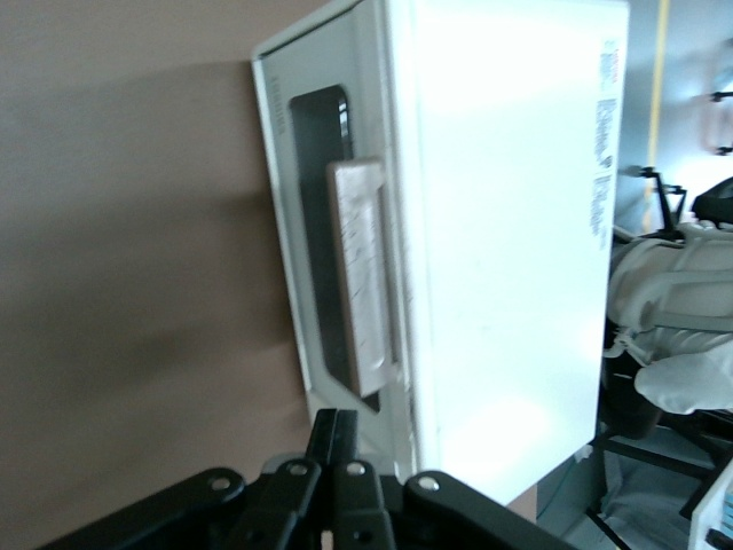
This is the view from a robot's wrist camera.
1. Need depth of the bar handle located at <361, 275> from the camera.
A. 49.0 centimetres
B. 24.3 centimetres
B
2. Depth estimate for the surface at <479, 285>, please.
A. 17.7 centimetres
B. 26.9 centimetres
B
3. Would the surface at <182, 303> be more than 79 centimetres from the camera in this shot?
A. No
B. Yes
A
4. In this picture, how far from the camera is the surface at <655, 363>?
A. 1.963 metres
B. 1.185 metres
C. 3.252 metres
B
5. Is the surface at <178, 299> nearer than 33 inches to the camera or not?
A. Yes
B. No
A
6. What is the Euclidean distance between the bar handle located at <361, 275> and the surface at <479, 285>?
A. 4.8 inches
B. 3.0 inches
B
